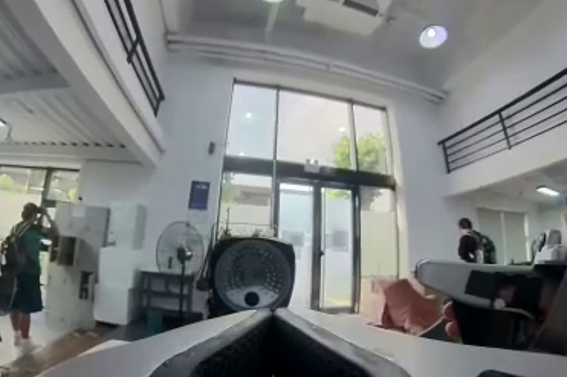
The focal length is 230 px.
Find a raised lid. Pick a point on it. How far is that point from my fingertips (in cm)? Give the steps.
Where the fingertips would meet: at (284, 302), depth ≈ 11.0 cm
Raised lid: at (251, 273), depth ≈ 69.1 cm
Ahead = object depth − fingertip depth = 69.1 − 11.0 = 58.1 cm
Right of the fingertips ≈ -6.0 cm
Down from the fingertips ≈ 18.6 cm
Straight-line distance = √(ahead² + right² + down²) = √(58.1² + (-6.0)² + 18.6²) = 61.3 cm
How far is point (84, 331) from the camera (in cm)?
231.4
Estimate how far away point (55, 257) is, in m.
2.459
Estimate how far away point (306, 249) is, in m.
3.961
